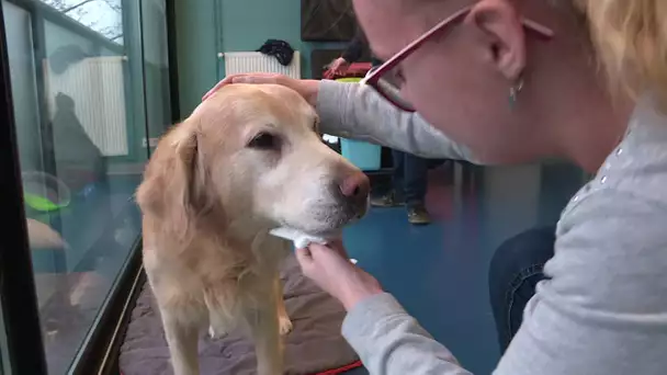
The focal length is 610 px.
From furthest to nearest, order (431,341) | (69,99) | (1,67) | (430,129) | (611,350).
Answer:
1. (69,99)
2. (430,129)
3. (1,67)
4. (431,341)
5. (611,350)

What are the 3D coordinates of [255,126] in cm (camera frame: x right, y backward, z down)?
(-14, -110, -11)

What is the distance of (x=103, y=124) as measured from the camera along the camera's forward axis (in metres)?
2.51

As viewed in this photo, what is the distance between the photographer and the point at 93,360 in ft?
4.95

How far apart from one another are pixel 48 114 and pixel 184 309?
75 centimetres

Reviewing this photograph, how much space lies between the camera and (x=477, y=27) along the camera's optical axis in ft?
1.81

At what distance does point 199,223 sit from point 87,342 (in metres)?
0.61

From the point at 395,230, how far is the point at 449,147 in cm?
171

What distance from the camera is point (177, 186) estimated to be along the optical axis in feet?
3.58

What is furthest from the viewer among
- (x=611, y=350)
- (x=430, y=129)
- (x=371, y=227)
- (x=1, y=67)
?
(x=371, y=227)

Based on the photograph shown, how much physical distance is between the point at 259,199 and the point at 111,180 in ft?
5.56

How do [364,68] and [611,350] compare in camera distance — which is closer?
[611,350]

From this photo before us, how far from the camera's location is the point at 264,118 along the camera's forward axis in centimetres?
110

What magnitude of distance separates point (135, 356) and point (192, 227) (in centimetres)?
64

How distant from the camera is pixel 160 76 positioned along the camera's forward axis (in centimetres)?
426

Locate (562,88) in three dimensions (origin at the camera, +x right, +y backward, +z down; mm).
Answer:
(216, -573, -94)

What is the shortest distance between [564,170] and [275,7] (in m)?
2.58

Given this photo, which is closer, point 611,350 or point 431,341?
point 611,350

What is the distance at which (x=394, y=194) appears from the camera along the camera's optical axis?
3.54 m

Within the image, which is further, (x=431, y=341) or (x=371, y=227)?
(x=371, y=227)

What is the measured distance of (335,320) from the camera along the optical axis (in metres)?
1.79

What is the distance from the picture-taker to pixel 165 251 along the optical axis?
1188mm

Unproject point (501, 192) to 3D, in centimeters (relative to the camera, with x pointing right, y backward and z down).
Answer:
(108, -391, 3)
